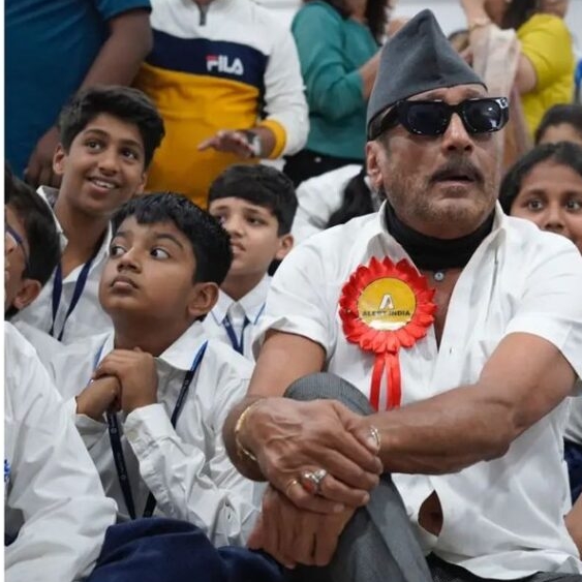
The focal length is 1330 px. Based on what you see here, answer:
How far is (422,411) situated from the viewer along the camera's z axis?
145 cm

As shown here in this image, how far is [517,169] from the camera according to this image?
2.21 metres

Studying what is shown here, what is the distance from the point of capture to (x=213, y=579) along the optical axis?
170 centimetres

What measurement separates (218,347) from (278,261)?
75 cm

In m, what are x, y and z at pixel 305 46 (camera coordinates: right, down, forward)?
(0.03, -0.50, 2.76)

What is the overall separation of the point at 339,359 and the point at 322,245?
158mm

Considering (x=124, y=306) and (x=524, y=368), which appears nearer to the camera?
(x=524, y=368)

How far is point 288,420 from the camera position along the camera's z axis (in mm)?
1419

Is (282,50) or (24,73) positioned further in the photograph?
(282,50)

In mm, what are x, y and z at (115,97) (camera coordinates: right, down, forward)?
(-289, -318, 2244)

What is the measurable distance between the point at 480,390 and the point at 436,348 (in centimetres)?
16

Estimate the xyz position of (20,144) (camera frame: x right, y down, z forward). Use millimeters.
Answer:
(-435, -235, 2190)

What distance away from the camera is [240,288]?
8.34ft

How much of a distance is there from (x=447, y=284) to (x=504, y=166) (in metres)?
0.70

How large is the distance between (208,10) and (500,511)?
148 cm

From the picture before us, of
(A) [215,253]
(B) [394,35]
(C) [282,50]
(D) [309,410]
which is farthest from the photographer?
(C) [282,50]

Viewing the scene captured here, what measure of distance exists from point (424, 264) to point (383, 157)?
14 cm

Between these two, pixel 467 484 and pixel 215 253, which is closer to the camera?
pixel 467 484

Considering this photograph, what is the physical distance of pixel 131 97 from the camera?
7.43 feet

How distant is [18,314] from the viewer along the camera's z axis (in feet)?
6.65

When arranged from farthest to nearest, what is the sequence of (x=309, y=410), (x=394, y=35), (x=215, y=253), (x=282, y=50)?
(x=282, y=50)
(x=215, y=253)
(x=394, y=35)
(x=309, y=410)

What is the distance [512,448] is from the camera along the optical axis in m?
1.59

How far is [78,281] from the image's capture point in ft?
6.85
